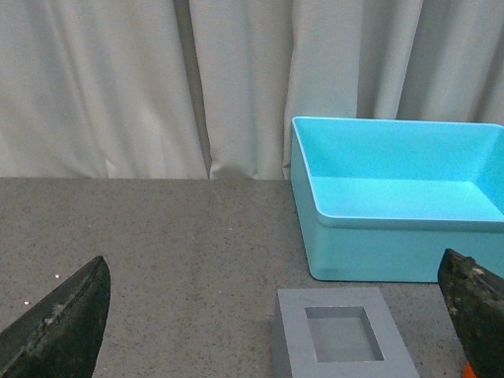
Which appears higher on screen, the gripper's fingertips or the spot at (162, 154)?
The spot at (162, 154) is higher in the picture.

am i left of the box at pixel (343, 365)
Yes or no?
Yes.

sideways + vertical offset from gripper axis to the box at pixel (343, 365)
Go 6.9 cm right and 17.9 cm down.

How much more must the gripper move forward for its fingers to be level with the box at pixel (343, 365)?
About 10.2 cm, forward only.

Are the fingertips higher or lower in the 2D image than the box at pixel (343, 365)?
The fingertips are higher in the 2D image.

